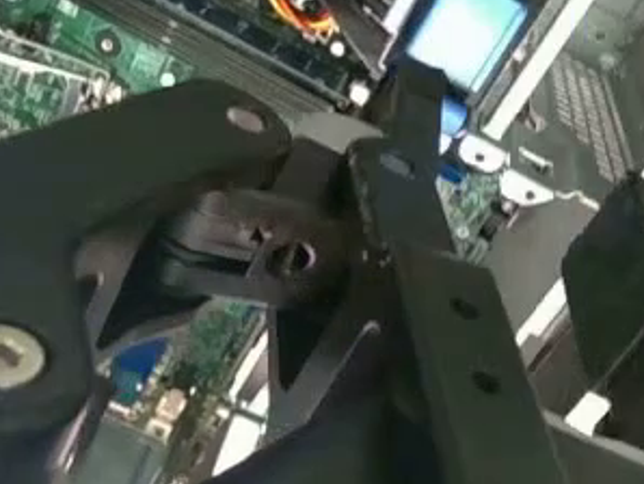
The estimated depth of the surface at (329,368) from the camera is 0.101 meters.
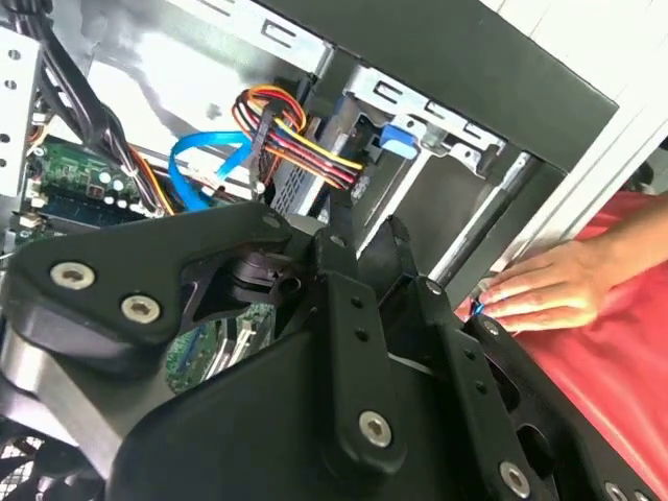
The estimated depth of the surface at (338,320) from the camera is 0.082 meters.
